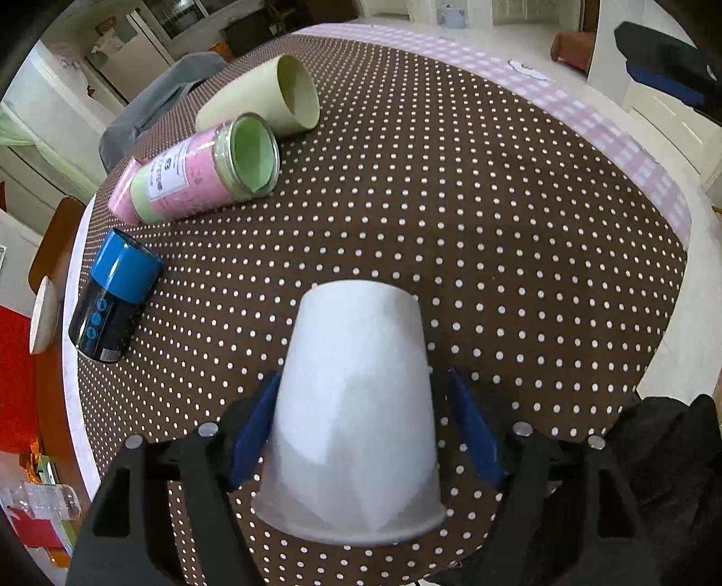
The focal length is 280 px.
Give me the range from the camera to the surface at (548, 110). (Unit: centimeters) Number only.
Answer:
17
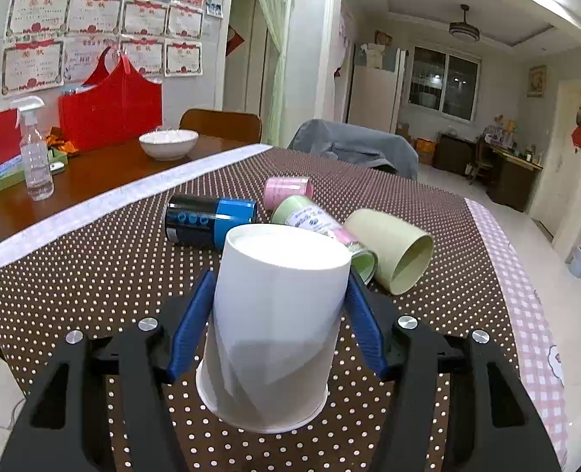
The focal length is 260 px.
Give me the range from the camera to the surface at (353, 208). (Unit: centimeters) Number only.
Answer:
48
